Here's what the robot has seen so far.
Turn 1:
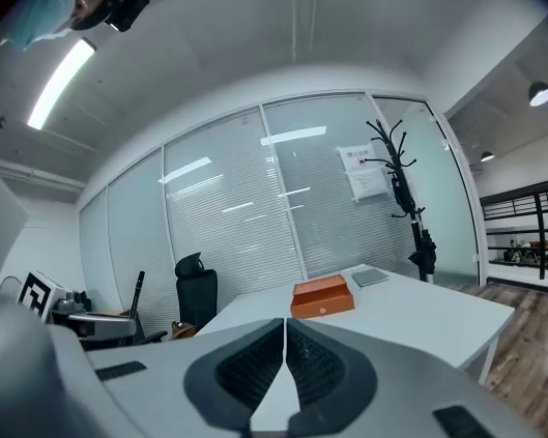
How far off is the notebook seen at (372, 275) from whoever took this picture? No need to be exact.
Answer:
2 ft
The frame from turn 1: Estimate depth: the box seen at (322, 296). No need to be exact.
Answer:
2 ft
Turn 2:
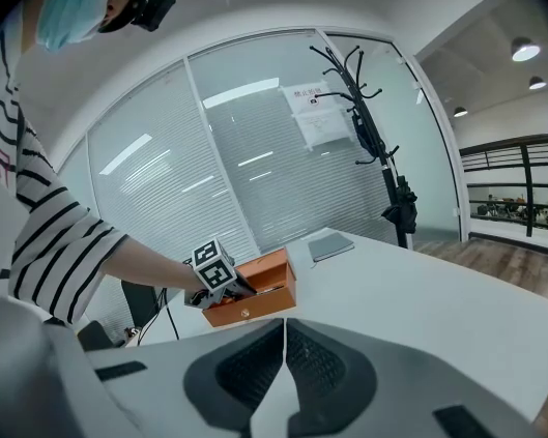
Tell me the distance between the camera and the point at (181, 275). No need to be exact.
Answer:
1 ft
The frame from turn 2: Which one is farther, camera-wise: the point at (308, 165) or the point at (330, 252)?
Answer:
the point at (308, 165)
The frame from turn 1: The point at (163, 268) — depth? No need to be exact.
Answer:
4 ft
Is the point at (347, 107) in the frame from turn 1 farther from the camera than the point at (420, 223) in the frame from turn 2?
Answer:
yep
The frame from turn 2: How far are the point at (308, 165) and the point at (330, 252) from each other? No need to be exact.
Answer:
2 ft
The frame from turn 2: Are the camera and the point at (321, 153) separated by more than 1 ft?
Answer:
yep
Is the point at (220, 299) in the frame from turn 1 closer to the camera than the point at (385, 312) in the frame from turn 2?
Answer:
nope
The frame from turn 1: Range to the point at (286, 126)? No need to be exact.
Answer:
4 ft
